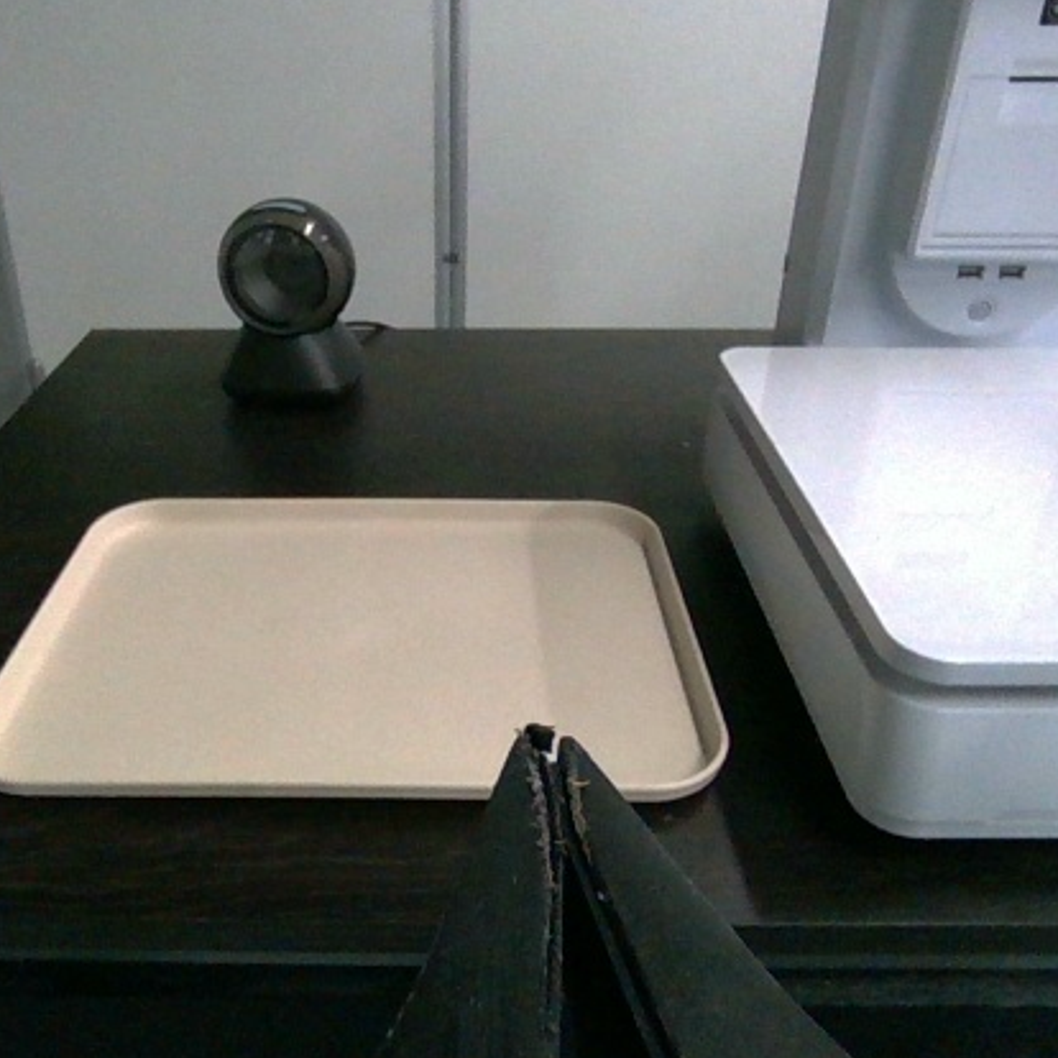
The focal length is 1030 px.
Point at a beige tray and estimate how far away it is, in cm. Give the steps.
Pixel: (218, 645)
Edges: (14, 650), (696, 650)
Apparent size = 696 - 14 = 682 px
Actual size ~ 30.5 cm
Distance = focal length * actual size / apparent size = 1030 * 30.5 / 682 = 46.1 cm
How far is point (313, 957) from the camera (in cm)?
35.5
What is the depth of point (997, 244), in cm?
57.5
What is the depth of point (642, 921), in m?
0.074
